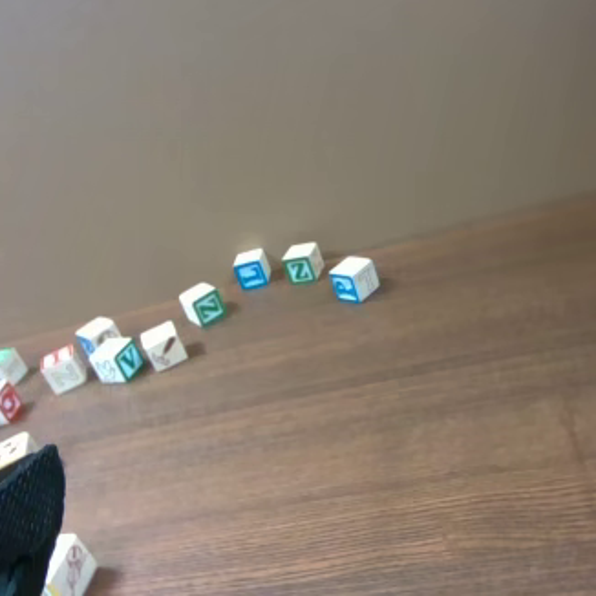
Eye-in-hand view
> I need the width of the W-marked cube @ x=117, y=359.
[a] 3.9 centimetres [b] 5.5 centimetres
a
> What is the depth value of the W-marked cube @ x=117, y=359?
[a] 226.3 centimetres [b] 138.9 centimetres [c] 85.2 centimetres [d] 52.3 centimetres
d
